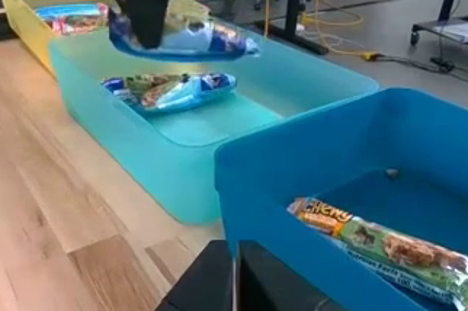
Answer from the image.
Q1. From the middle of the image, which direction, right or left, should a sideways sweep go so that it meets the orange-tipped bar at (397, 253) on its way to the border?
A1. Right.

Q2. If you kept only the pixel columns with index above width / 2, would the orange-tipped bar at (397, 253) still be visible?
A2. Yes.

